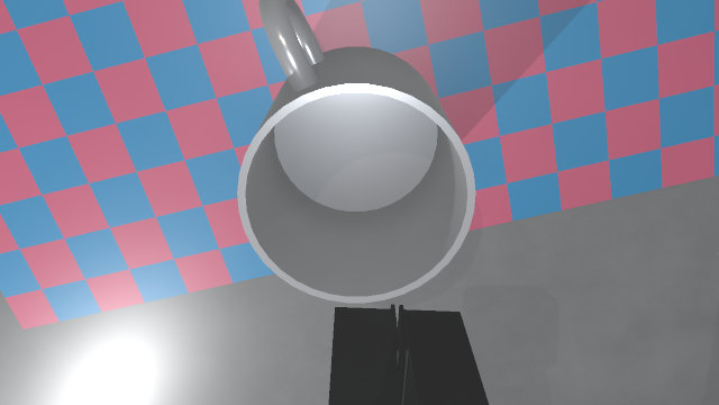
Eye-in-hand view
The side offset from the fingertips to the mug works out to 9 millimeters left.
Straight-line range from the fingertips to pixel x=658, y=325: 293 millimeters.
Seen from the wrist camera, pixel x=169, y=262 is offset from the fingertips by 112 millimeters left.
